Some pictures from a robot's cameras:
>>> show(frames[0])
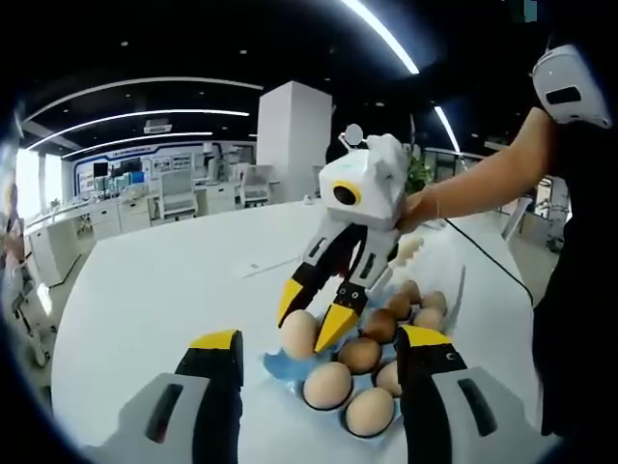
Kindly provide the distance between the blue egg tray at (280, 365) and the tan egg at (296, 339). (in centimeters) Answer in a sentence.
The distance from the blue egg tray at (280, 365) to the tan egg at (296, 339) is 5.2 cm.
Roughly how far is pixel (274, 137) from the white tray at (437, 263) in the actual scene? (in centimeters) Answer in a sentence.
The distance separating pixel (274, 137) and the white tray at (437, 263) is roughly 327.0 cm.
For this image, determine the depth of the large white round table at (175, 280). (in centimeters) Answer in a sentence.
The image puts the large white round table at (175, 280) at a depth of 34.4 cm.
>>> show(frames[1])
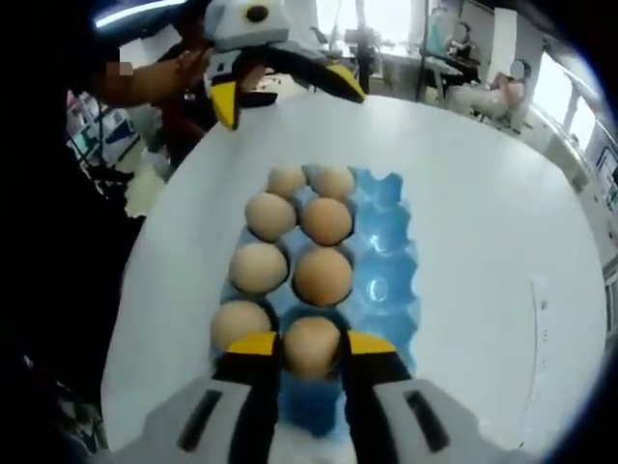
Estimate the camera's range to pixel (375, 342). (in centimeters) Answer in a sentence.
Pixel (375, 342) is at a depth of 8.8 cm.
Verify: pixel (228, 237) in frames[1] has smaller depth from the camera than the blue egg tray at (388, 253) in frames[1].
no
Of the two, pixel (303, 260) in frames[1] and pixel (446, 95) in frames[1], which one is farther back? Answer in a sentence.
Seen from the camera, of pixel (303, 260) in frames[1] and pixel (446, 95) in frames[1] the further one is pixel (446, 95) in frames[1].
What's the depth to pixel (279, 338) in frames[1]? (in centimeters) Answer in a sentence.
The image puts pixel (279, 338) in frames[1] at a depth of 11.3 cm.
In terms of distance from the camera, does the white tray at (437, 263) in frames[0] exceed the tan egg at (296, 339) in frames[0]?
yes
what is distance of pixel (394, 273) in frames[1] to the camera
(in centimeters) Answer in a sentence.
Pixel (394, 273) in frames[1] is at a depth of 14.9 cm.
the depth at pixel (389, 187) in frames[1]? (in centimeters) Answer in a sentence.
The camera is separated from pixel (389, 187) in frames[1] by 19.7 cm.
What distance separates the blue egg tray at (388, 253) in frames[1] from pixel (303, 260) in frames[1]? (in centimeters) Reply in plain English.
Straight-line distance, the blue egg tray at (388, 253) in frames[1] to pixel (303, 260) in frames[1]: 7.0 cm.
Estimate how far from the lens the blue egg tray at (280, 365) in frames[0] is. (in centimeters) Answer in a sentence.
The z-distance from the camera to the blue egg tray at (280, 365) in frames[0] is 18.0 cm.
